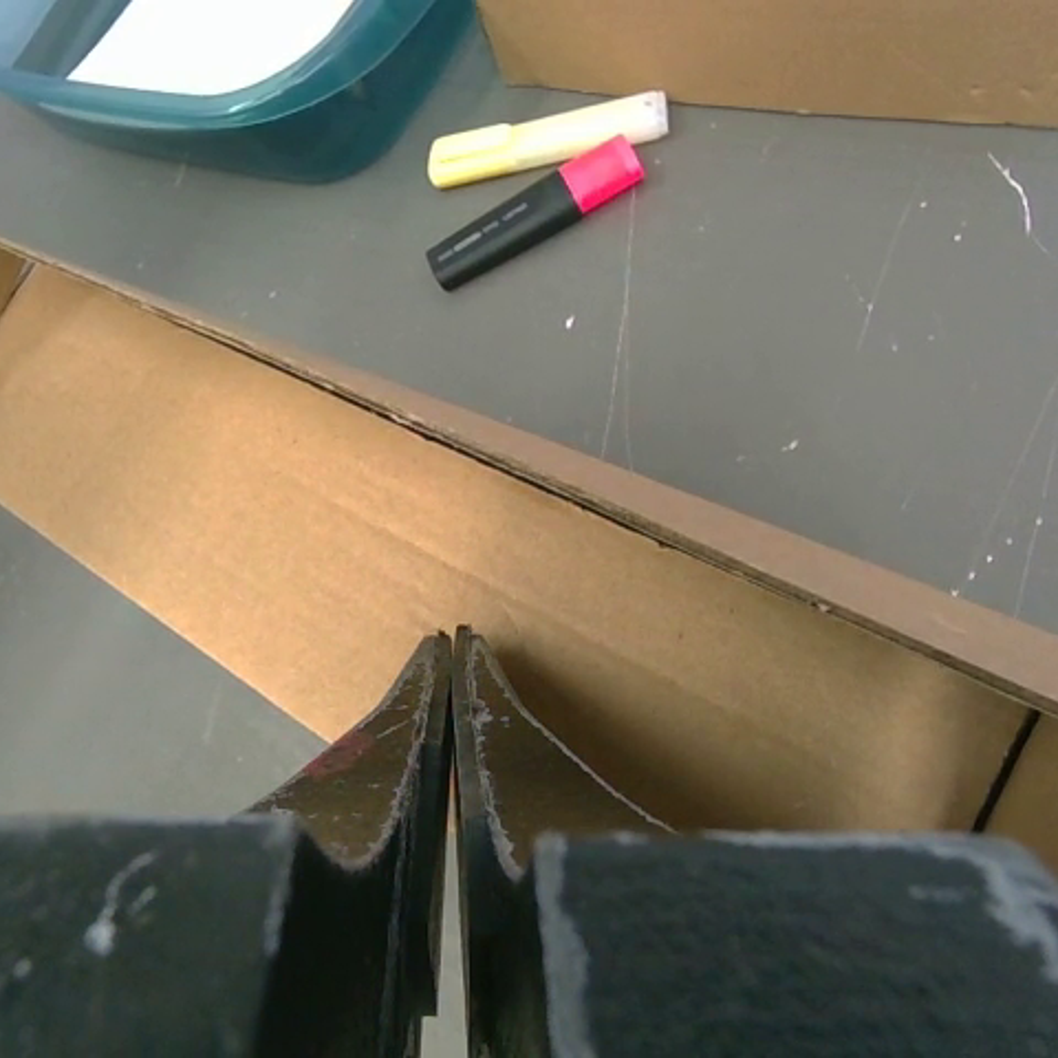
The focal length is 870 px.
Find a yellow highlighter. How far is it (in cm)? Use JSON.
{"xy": [488, 153], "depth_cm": 41.7}
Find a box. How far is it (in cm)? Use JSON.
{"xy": [968, 60], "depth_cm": 32.7}
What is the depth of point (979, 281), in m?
0.327
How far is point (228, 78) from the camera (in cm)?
46.3
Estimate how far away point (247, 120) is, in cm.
39.1
